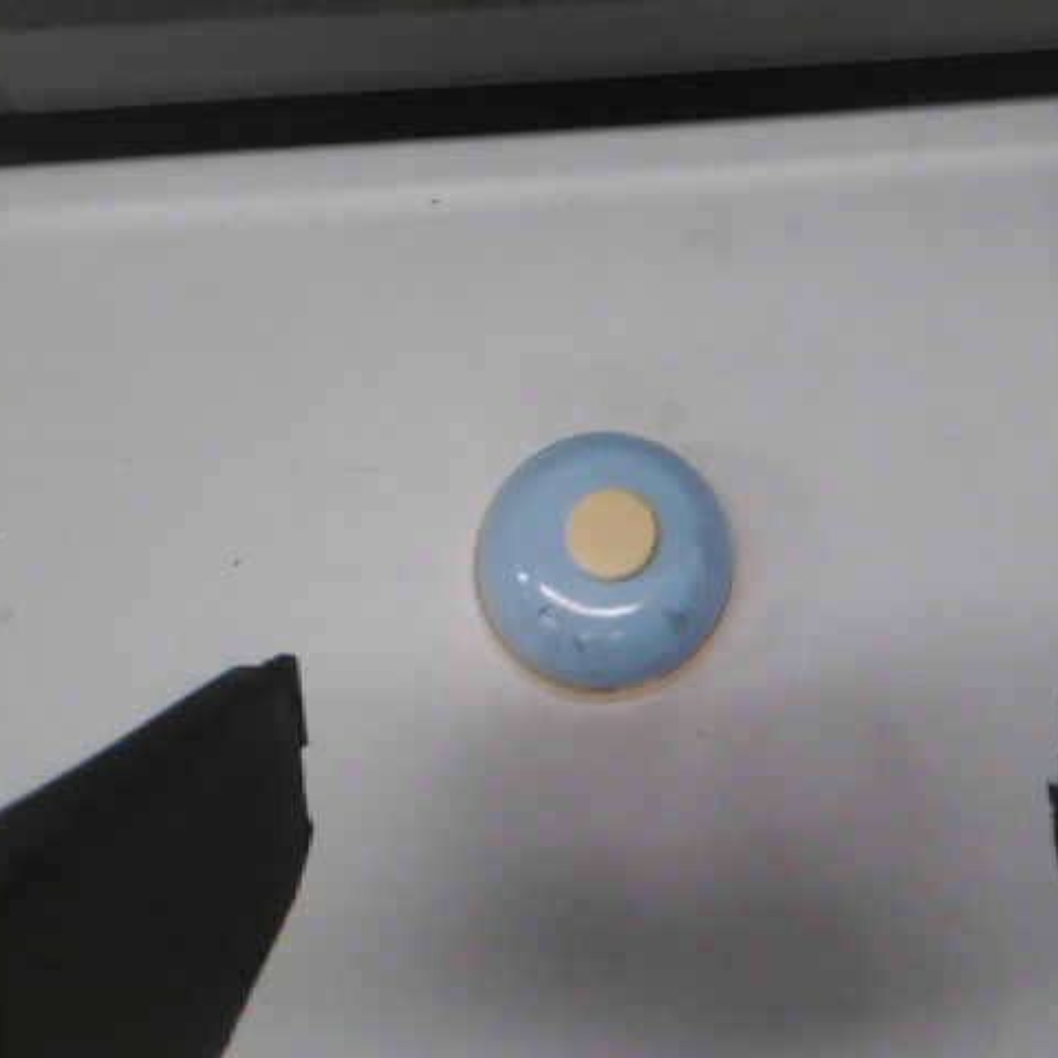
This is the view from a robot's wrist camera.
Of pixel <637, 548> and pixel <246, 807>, pixel <637, 548> is lower.
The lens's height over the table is 264 mm.
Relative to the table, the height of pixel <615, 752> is 0 mm.
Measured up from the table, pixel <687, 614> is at 29 mm.
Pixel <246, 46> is 33 mm above the table.
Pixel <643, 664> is 25 mm above the table.
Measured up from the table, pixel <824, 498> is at 0 mm.
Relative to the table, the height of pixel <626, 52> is 21 mm.
